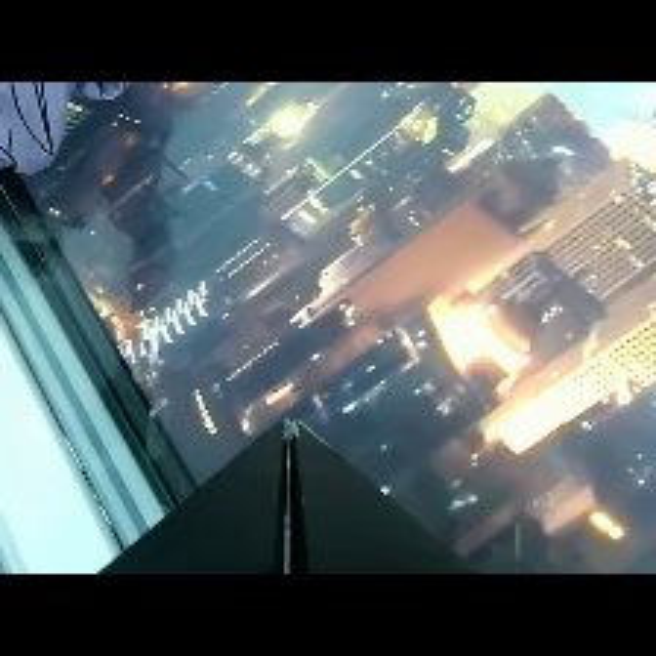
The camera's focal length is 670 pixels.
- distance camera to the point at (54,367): 21 inches
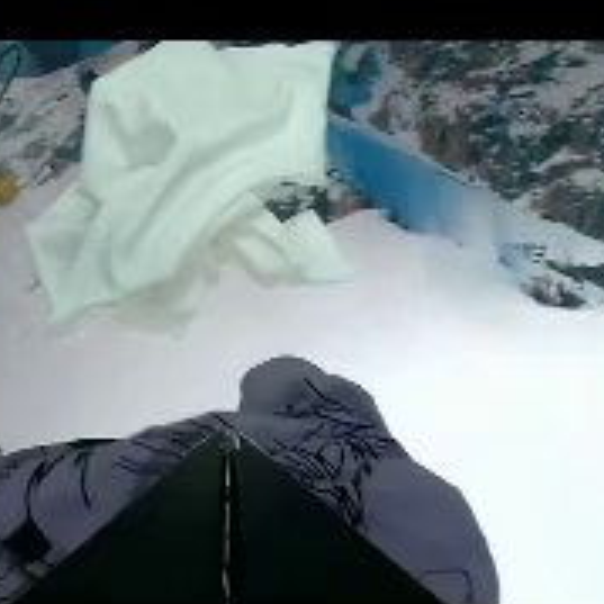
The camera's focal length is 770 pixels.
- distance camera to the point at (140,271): 26 inches
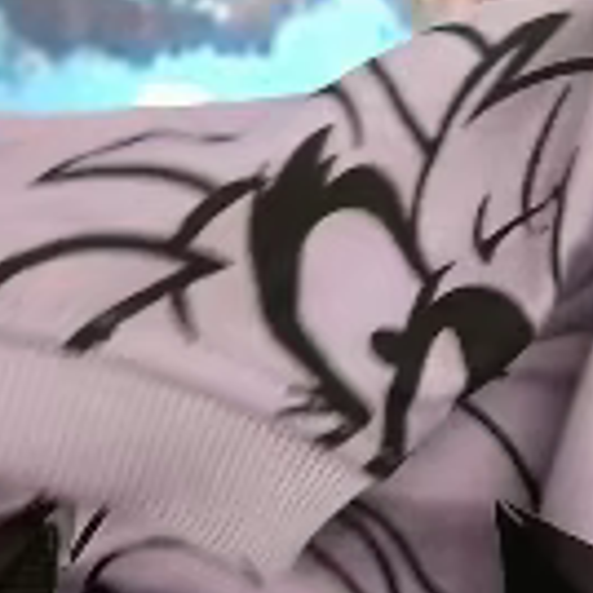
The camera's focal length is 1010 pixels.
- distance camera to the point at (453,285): 7 inches
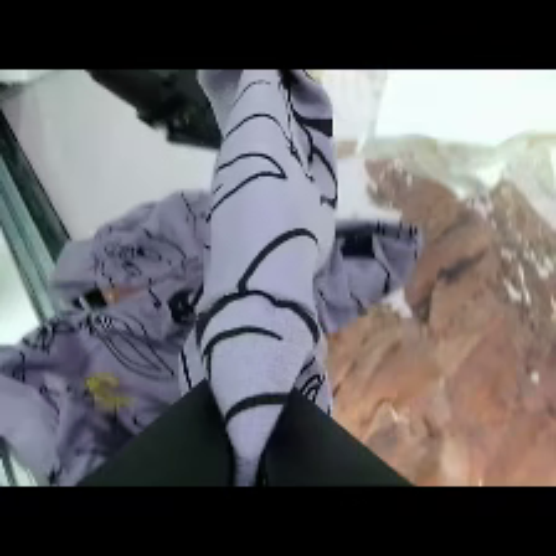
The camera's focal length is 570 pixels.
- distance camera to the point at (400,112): 25 inches
